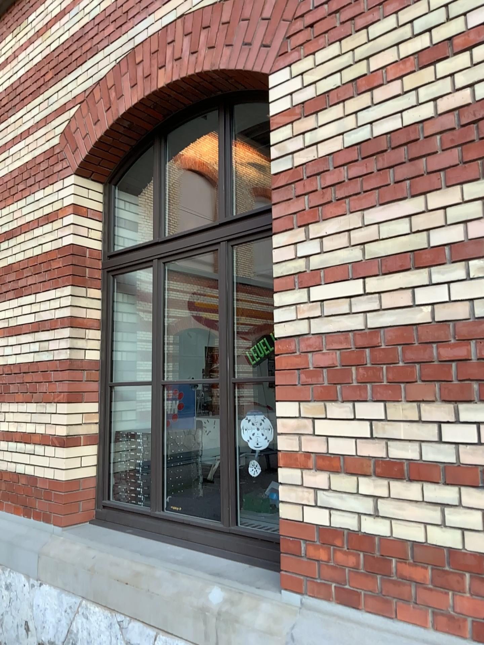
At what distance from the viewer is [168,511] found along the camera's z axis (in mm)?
3207

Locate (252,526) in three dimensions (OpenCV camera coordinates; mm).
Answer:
(59, 1119, 2832)

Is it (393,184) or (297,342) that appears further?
(297,342)

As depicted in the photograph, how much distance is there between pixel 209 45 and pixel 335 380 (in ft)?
6.42

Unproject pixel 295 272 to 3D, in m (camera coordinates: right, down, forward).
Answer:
(0.24, -0.19, 2.36)

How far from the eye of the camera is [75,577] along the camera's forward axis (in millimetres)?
3062

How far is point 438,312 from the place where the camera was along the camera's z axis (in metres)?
1.91

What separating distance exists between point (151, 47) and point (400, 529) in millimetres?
2963

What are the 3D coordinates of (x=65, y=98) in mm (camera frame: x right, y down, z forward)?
(-1266, -1569, 3857)

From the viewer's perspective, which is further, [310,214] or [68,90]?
[68,90]

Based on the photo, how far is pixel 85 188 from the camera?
373 cm

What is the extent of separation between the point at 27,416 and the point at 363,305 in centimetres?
266

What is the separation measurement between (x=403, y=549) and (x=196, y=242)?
77.3 inches

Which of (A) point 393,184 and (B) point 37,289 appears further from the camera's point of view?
(B) point 37,289

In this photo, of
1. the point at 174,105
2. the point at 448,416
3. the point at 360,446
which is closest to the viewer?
the point at 448,416

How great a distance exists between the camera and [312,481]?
2.19 metres

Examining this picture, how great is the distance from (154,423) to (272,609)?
148 cm

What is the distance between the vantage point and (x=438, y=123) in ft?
6.52

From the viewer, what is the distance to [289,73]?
8.15 ft

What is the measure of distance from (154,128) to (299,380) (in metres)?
2.02

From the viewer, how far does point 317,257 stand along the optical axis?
90.1 inches

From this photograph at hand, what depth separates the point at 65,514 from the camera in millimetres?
3465

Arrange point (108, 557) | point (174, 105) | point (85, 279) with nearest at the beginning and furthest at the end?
1. point (108, 557)
2. point (174, 105)
3. point (85, 279)
